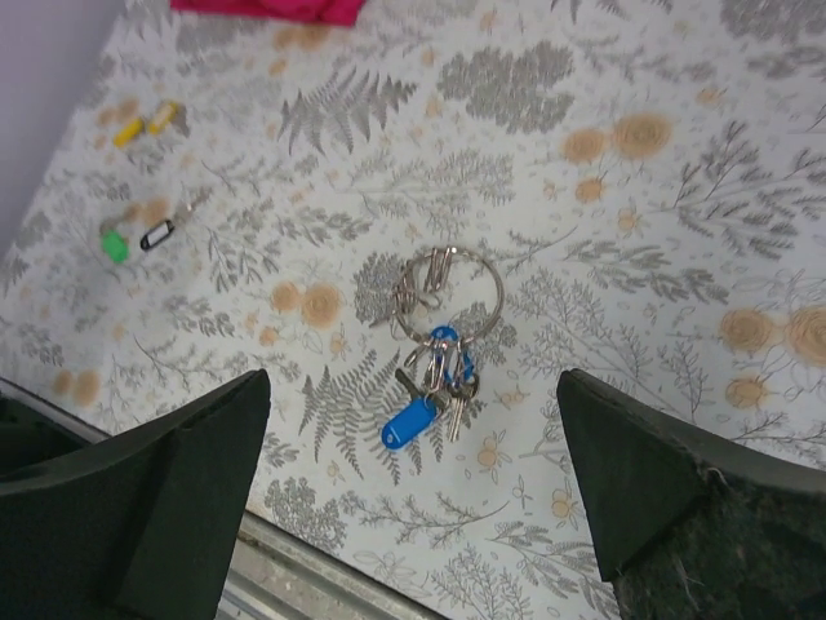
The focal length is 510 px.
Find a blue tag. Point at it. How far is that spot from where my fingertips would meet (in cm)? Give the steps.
Where the fingertips would meet: at (415, 379), depth ≈ 14.9 cm
Blue tag: at (417, 416), depth ≈ 37.3 cm
Ahead = object depth - fingertip depth = 37.3 - 14.9 = 22.4 cm
Right of the fingertips ≈ 0.1 cm
Down from the fingertips ≈ 5.6 cm
Distance = √(ahead² + right² + down²) = √(22.4² + 0.1² + 5.6²) = 23.1 cm
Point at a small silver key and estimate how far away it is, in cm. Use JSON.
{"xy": [462, 394], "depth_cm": 37.1}
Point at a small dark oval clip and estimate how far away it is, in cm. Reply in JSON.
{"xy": [156, 235], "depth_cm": 54.6}
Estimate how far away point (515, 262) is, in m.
0.384
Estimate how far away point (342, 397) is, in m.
0.409
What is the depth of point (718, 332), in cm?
31.9
